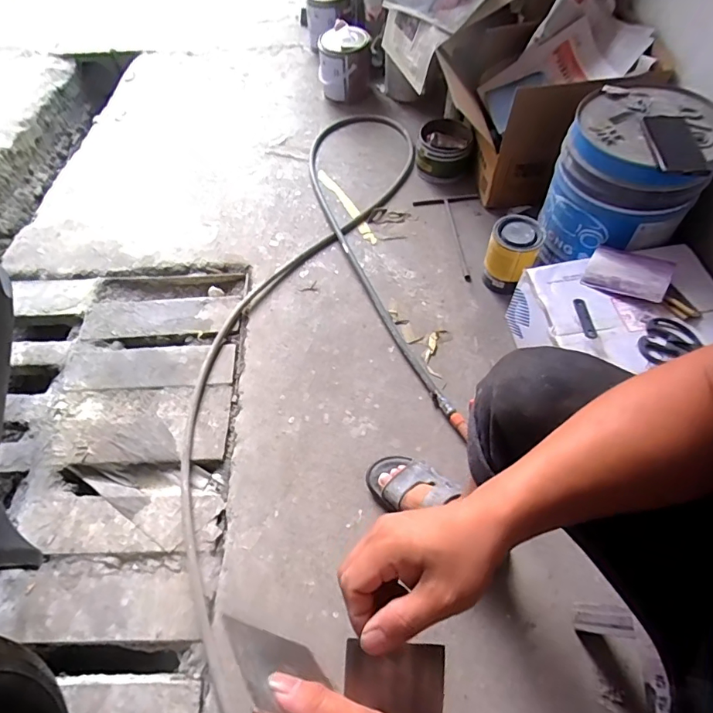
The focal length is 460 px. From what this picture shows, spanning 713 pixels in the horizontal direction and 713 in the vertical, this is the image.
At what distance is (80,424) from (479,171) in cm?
114.5

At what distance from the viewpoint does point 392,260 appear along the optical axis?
1177mm

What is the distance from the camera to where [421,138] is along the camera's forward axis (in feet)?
4.155

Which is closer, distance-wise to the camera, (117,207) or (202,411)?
(202,411)

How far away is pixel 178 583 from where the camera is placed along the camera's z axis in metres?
0.809

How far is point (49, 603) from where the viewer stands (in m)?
0.793

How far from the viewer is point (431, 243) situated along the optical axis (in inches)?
47.05

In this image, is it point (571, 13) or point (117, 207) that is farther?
point (117, 207)

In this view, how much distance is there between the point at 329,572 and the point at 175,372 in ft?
1.729

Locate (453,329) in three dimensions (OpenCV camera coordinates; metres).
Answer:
(0.219, -0.062, 1.048)

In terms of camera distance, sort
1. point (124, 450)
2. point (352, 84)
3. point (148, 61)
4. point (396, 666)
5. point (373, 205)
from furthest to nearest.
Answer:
point (148, 61) → point (352, 84) → point (373, 205) → point (124, 450) → point (396, 666)

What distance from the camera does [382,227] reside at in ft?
4.048

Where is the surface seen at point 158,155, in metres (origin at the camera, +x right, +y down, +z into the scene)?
(-0.605, -0.615, 1.424)

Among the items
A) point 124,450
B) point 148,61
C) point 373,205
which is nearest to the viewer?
point 124,450

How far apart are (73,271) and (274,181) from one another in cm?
59.3

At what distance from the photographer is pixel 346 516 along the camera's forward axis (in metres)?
0.830

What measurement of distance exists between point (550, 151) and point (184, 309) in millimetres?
935

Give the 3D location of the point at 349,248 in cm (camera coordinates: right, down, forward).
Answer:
(-1.9, -27.4, 118.0)

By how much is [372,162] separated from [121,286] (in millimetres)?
781

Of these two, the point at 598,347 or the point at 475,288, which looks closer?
the point at 598,347

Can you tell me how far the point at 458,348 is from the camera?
1020 millimetres

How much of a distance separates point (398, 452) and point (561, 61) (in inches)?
40.75

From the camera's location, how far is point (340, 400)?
96.0 cm
